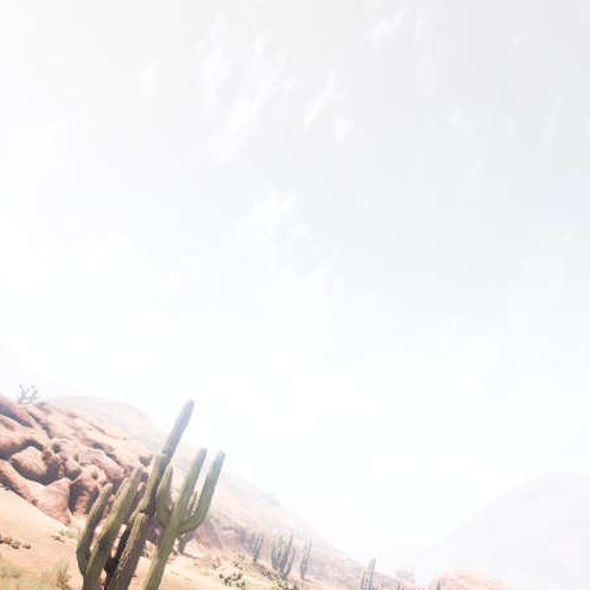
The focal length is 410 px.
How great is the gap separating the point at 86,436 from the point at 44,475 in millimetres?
2824

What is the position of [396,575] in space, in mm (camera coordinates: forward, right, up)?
(70188, 17600, -50113)

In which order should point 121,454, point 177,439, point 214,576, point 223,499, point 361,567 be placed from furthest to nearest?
point 223,499, point 361,567, point 121,454, point 214,576, point 177,439

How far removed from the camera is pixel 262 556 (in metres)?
54.8

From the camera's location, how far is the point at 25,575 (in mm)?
5776

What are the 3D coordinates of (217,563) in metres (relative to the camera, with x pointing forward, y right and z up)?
(19.17, -3.99, -13.74)

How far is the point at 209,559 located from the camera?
760 inches

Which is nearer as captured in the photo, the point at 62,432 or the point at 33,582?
the point at 33,582

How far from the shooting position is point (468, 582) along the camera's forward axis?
25.2 meters

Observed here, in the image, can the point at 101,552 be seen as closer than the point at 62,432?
Yes

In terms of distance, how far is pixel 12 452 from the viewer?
589 inches

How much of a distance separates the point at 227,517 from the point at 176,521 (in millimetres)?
59409

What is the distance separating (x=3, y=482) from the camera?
537 inches

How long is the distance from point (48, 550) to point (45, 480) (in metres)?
8.38

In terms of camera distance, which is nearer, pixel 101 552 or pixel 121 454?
pixel 101 552

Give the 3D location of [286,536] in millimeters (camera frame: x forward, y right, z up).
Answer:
(67904, -1762, -42760)

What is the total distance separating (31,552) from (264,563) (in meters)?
54.3

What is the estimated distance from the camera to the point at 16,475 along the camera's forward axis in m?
14.1

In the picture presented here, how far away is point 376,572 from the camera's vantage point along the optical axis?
198 ft

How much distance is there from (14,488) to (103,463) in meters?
3.66

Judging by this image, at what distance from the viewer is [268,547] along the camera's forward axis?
57.6m

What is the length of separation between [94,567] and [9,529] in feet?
17.9

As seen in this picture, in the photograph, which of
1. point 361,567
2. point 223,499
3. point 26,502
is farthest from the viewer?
point 223,499
